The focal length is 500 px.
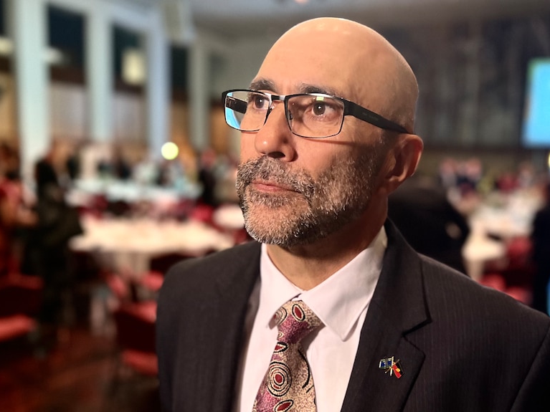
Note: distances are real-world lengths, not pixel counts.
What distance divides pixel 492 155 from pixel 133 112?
10.8 metres

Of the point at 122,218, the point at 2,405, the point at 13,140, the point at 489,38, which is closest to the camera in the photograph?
the point at 2,405

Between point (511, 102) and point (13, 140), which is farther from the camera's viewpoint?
point (511, 102)

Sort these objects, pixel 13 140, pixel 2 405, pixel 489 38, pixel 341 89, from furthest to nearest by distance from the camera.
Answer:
pixel 489 38, pixel 13 140, pixel 2 405, pixel 341 89

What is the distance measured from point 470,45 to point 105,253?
1309 cm

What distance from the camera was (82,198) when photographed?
935cm

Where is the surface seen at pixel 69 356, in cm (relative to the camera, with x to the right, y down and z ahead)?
(-178, 131, 432)

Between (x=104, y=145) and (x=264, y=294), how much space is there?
12.6m

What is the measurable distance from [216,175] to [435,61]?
7.86 metres

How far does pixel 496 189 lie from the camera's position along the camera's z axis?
12.1m

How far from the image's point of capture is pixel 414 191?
200cm

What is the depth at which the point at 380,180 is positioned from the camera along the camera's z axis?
0.98 meters

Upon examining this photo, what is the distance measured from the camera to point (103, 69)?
13.0 m

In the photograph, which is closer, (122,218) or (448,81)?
(122,218)

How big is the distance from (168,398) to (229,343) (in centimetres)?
35

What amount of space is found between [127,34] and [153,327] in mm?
13122

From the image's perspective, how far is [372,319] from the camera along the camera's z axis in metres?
0.96

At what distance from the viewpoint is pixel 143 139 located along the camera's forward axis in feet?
49.1

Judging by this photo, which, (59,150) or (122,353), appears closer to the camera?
(122,353)

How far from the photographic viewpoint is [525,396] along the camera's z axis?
2.99ft

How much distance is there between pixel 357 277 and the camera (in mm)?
996

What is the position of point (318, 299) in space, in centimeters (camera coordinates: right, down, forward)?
(9, 19, 98)

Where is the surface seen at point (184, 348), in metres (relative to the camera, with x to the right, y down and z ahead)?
(-0.21, 0.33, 1.14)
